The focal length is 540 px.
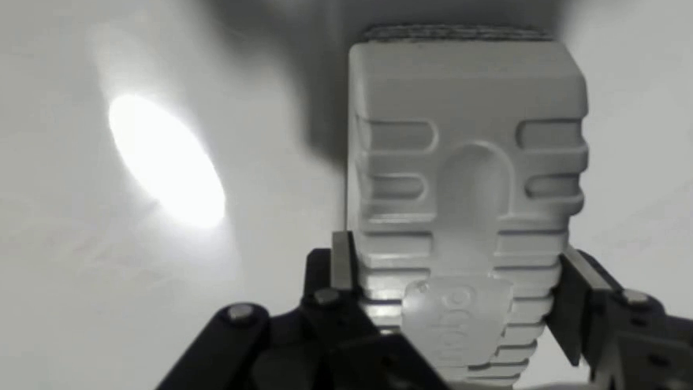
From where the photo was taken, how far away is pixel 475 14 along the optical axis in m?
0.165

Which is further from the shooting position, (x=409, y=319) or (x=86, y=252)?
(x=86, y=252)

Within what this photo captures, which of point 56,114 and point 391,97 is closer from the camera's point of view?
point 391,97

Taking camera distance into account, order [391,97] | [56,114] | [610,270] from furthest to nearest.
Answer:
[610,270]
[56,114]
[391,97]

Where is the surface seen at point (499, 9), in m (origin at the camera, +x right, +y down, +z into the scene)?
(0.047, -0.057, 0.166)

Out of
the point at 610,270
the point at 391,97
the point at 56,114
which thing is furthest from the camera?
the point at 610,270

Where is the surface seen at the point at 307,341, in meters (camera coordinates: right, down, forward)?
(-0.008, 0.032, 0.117)

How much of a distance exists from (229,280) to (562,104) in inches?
5.36

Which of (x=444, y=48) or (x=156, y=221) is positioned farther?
(x=156, y=221)

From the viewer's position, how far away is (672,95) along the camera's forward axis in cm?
19.9

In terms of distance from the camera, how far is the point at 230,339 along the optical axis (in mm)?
110

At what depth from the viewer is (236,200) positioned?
0.615 feet

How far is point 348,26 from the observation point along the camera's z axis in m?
0.159

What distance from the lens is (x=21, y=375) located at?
0.218m

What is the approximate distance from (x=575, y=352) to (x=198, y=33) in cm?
13.5

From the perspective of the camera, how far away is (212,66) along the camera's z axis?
0.158m

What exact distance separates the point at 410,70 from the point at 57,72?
99 millimetres

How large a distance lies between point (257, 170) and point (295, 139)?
0.017 m

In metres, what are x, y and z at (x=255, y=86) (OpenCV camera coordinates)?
(-0.028, -0.033, 0.164)

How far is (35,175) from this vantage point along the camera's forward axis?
0.166 m

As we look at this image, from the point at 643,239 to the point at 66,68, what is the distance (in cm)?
24.3

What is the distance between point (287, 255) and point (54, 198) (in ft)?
0.267

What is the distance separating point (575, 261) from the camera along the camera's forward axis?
150 mm
